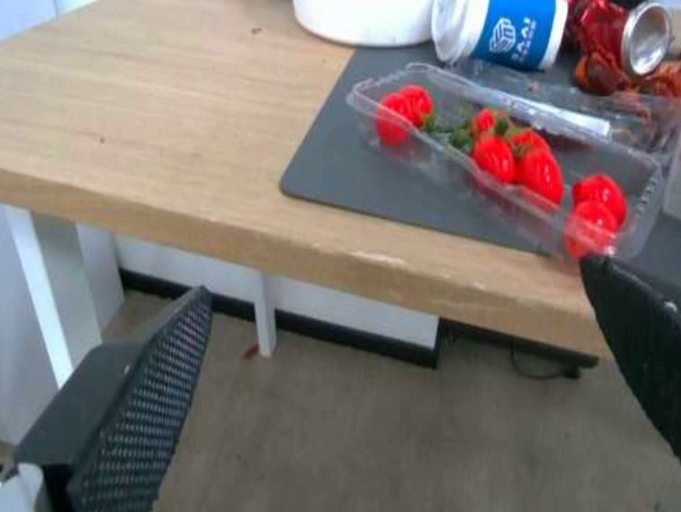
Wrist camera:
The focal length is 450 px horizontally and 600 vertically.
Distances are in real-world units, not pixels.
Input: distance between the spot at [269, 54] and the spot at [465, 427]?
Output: Around 32.0 inches
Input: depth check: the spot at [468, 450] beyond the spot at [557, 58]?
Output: Yes
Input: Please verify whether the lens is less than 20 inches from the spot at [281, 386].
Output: No
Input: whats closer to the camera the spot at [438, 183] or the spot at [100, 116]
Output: The spot at [438, 183]
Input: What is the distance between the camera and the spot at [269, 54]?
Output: Around 17.5 inches
